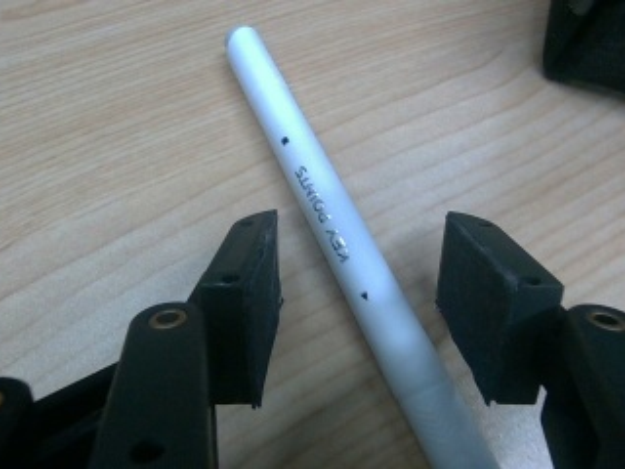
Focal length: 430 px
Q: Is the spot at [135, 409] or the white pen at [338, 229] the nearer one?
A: The spot at [135, 409]
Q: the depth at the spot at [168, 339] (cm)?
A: 6.3 centimetres
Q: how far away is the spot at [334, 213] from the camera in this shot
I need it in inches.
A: 4.2 inches
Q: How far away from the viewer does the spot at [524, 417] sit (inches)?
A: 3.8 inches
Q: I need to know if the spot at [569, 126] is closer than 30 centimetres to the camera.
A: Yes
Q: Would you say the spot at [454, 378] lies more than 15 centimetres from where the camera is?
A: No
